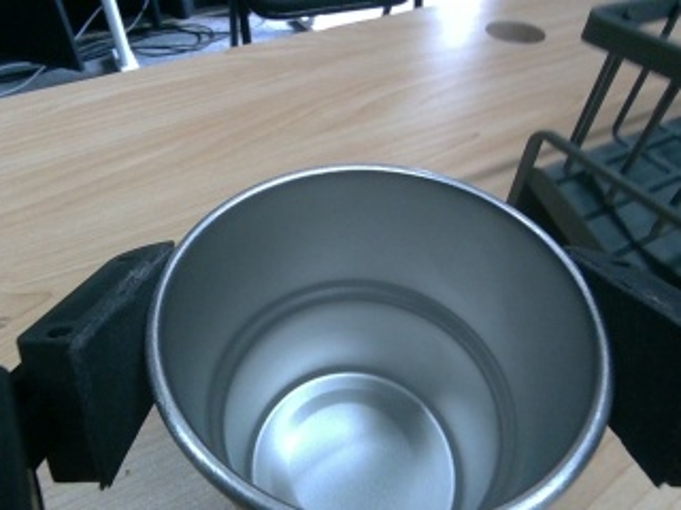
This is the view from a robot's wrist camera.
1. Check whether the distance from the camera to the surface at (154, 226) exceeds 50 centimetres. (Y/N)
N
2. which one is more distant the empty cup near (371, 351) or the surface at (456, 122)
The surface at (456, 122)
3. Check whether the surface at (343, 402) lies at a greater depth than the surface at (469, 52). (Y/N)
N
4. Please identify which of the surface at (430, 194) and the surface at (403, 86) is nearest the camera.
The surface at (430, 194)
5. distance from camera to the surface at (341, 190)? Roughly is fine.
9 centimetres
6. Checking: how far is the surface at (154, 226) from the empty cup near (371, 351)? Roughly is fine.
15 centimetres
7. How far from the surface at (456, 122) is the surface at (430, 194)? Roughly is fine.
22 centimetres
